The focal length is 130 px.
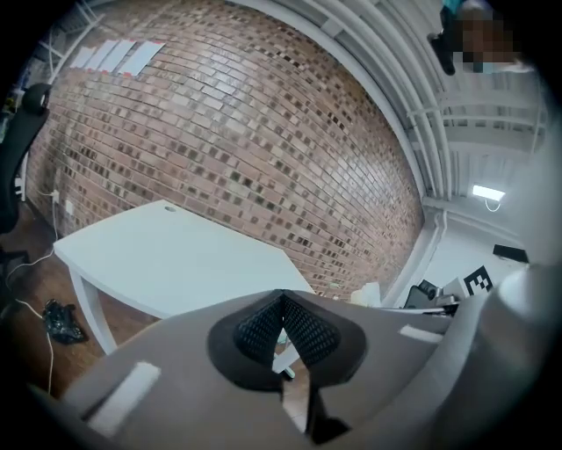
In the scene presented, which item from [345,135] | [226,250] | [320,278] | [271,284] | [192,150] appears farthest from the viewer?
[320,278]

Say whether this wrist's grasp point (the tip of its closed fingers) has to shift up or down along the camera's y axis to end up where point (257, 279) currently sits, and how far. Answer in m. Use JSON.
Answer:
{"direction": "down", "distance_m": 0.143}

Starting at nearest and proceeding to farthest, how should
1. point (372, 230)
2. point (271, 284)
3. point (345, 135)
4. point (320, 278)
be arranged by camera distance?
point (271, 284), point (345, 135), point (320, 278), point (372, 230)

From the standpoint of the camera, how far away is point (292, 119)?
693 millimetres

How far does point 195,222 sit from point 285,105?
2.784 feet

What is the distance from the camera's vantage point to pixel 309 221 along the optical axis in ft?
3.06

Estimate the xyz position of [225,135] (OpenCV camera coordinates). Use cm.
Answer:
(-29.4, -47.4, 60.6)

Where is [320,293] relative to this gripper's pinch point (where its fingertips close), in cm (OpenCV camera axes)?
(41.5, 67.3, 112.7)

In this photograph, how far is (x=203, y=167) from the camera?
0.61 m

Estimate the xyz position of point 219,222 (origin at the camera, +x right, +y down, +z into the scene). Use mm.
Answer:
(-347, -5, 728)

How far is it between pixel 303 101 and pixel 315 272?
1.32 metres

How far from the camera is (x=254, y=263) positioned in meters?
0.54

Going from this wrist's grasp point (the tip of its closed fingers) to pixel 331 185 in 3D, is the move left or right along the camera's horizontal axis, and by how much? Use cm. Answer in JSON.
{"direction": "right", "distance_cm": 37.1}

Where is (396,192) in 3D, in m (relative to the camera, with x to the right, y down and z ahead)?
(1.422, -0.376, 1.285)

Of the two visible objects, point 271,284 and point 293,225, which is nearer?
point 271,284

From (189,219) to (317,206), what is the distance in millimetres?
797

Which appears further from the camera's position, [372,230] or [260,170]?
[372,230]

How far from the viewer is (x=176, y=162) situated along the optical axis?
556mm

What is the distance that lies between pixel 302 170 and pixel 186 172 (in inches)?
26.79

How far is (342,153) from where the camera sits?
2.869ft

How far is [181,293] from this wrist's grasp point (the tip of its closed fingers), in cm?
26.2

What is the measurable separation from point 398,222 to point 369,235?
2.430ft

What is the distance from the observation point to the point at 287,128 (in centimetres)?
70.1

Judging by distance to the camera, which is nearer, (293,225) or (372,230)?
(293,225)

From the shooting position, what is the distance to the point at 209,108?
0.53 m

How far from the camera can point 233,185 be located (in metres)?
0.70

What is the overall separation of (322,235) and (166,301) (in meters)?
1.00
